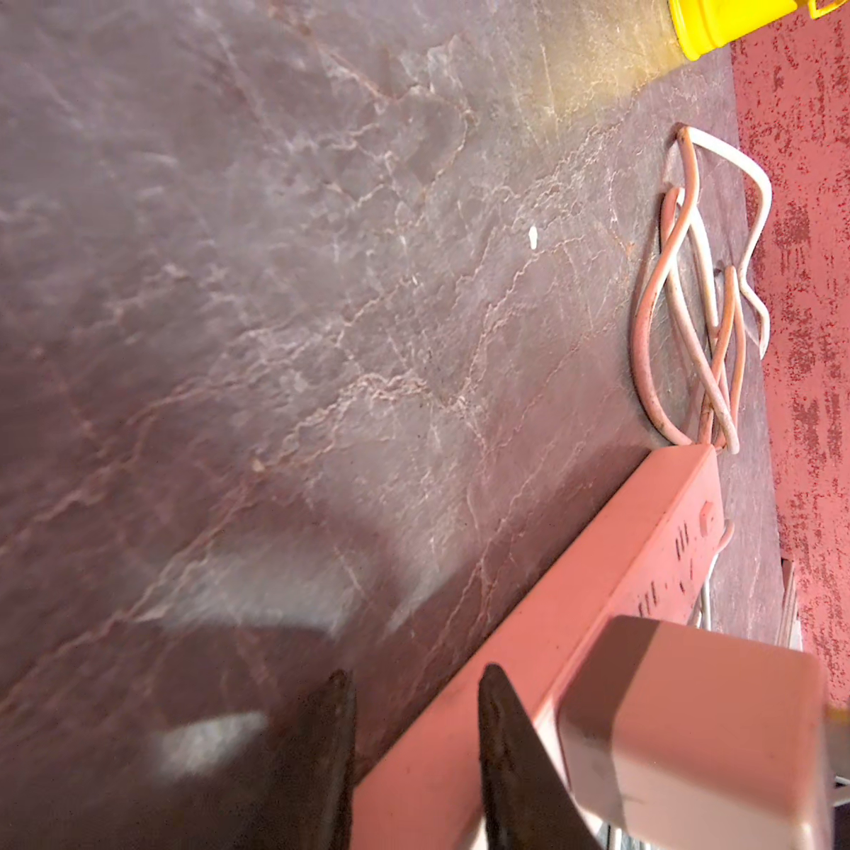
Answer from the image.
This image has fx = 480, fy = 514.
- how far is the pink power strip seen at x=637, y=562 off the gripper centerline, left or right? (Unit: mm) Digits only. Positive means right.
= 69
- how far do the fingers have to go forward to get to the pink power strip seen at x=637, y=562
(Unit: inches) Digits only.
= 2.1
